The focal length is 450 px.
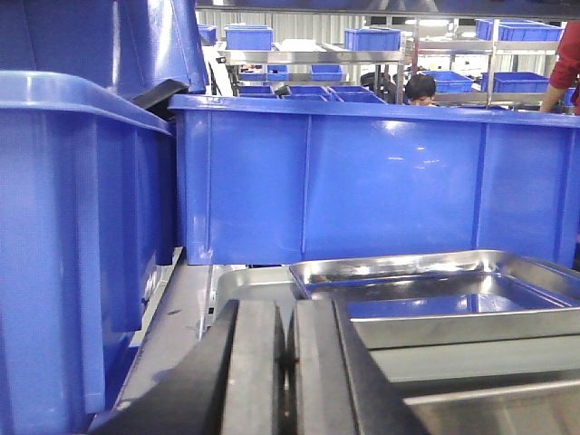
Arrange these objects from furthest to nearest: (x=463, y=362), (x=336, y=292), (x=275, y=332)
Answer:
(x=336, y=292)
(x=463, y=362)
(x=275, y=332)

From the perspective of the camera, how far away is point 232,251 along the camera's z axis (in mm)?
458

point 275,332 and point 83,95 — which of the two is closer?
point 275,332

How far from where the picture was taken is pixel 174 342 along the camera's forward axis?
0.28 metres

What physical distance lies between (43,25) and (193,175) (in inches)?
13.26

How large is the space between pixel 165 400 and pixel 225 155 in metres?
0.38

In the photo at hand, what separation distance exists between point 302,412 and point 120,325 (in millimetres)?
228

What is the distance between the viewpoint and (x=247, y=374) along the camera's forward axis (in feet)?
0.27

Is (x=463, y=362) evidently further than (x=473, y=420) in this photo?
Yes

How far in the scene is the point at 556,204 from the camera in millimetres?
518

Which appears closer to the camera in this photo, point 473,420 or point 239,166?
point 473,420

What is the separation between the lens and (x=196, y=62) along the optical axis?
63.2cm

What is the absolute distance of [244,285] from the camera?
1.488 feet

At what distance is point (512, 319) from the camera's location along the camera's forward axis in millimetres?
312

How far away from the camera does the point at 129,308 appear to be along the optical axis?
11.69 inches

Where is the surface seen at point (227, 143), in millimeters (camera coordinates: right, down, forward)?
(-51, -53, 435)

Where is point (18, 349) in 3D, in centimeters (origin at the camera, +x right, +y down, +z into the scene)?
(-11.0, 6.4, 19.1)

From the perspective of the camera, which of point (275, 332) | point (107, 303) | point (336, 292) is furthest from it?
point (336, 292)

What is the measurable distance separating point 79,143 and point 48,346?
89mm

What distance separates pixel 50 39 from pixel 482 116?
542 millimetres

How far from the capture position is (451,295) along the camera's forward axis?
0.44 metres

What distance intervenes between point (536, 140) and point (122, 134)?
0.44 meters

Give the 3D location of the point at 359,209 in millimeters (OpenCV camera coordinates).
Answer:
(84, 12, 472)
